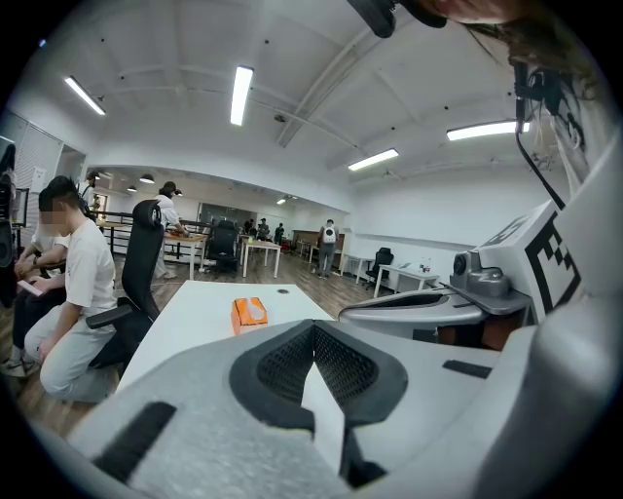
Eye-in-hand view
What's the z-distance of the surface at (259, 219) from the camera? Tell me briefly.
The camera is separated from the surface at (259, 219) by 5.67 m.
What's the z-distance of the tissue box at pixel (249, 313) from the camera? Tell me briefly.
The camera is separated from the tissue box at pixel (249, 313) by 0.33 m.
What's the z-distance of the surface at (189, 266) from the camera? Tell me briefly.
The camera is separated from the surface at (189, 266) by 2.73 m.
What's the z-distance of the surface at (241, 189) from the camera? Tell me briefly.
The camera is separated from the surface at (241, 189) by 5.09 m.
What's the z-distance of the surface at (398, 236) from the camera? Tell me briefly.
The camera is separated from the surface at (398, 236) by 3.50 m.
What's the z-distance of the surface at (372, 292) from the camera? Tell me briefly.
The camera is separated from the surface at (372, 292) by 3.40 m.
